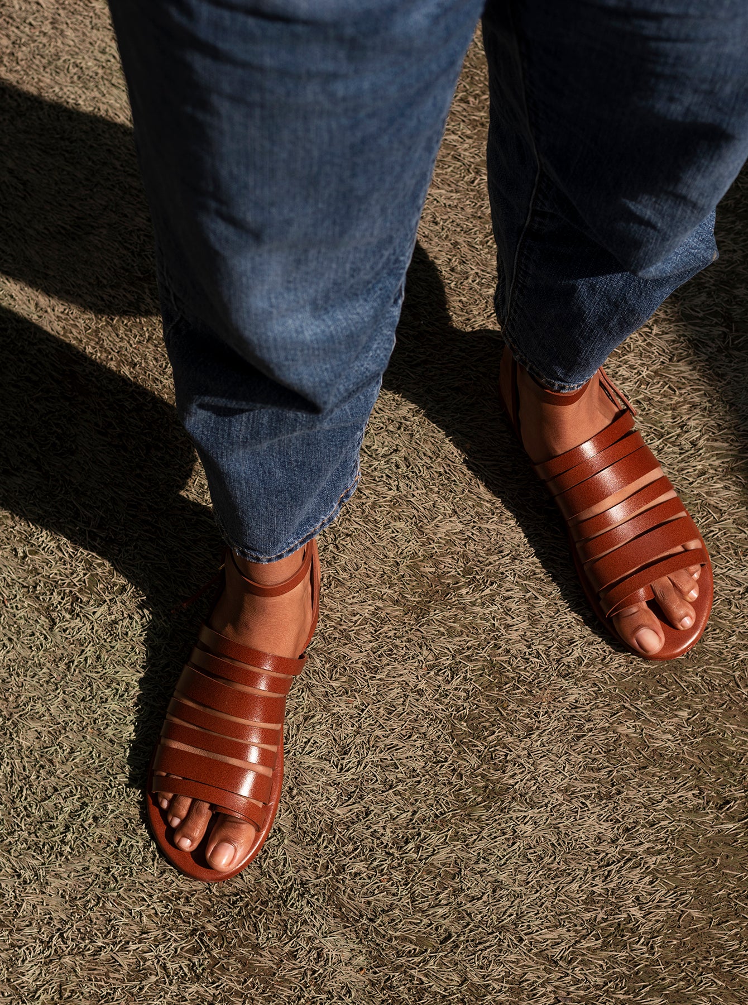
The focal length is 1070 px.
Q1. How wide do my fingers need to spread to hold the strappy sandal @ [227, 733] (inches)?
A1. Best guess: 3.3 in.

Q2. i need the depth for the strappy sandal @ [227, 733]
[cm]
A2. Somewhere near 75.5 cm.

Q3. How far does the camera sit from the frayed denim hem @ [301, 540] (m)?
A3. It's roughly 0.700 m from the lens.

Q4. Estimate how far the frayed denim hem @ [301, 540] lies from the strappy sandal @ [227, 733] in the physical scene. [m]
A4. That's roughly 0.159 m.

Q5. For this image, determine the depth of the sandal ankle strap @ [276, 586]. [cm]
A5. Somewhere near 72.7 cm.

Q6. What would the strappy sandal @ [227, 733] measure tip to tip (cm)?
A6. My estimate is 25.1 cm.

